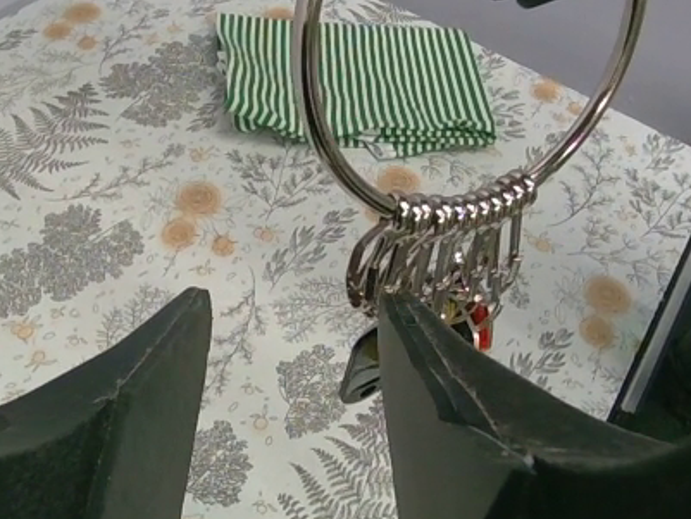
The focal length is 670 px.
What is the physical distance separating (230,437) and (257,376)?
0.159ft

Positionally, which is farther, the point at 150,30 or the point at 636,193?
the point at 150,30

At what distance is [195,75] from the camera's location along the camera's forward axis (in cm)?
67.3

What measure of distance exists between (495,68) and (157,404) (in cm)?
70.9

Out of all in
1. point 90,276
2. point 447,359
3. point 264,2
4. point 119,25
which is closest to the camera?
point 447,359

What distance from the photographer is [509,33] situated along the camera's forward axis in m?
0.785

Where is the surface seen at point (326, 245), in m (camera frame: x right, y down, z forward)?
(-0.017, -0.012, 0.567)

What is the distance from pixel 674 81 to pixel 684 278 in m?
0.250

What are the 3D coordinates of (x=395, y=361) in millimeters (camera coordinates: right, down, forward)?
(9, 19, 129)

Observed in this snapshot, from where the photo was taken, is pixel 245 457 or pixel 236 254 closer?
pixel 245 457

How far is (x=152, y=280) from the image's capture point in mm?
524

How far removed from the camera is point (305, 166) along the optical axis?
0.618 metres

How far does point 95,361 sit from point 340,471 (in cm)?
38.2

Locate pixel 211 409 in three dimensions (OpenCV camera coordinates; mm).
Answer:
(-95, 105, 470)

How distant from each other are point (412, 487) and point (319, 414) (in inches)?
14.53

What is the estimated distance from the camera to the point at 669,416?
19.99 inches

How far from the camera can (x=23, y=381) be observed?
46.2 centimetres

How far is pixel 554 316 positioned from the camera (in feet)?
1.824

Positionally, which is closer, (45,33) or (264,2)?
(45,33)

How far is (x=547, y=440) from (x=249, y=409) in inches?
16.58

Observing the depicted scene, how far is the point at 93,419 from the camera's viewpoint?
0.076 metres

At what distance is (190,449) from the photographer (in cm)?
13.1

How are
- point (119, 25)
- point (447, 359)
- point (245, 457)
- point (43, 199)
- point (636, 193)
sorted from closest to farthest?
point (447, 359) → point (245, 457) → point (43, 199) → point (636, 193) → point (119, 25)
